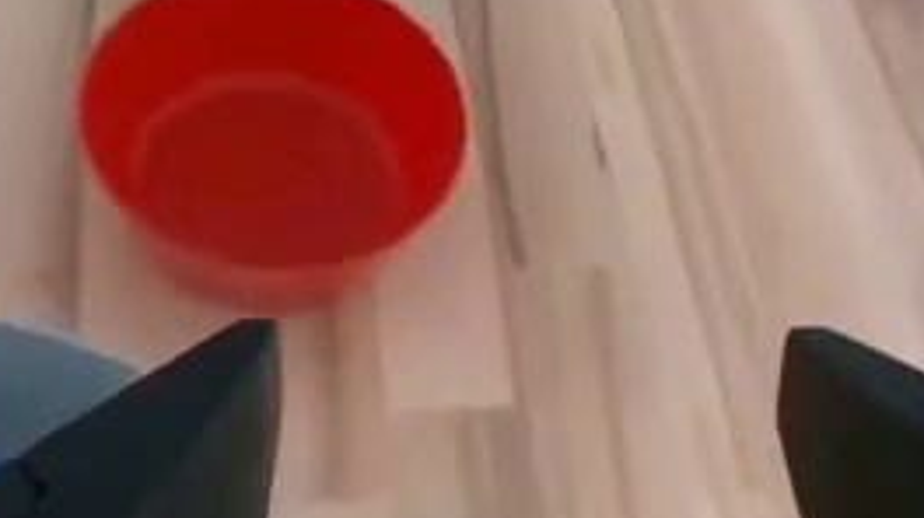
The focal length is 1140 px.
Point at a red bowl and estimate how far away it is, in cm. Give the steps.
Position in the image: (271, 92)
Edges: (140, 229), (408, 14)
Size in pixels = sqrt((408 - 140)**2 + (229 - 14)**2) = 344 px
Actual size ~ 11.3 cm
Depth = focal length * actual size / size in pixels = 1140 * 11.3 / 344 = 37.4 cm
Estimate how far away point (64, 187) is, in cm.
37.3
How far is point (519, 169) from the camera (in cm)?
41.3
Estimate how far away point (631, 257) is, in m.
0.401
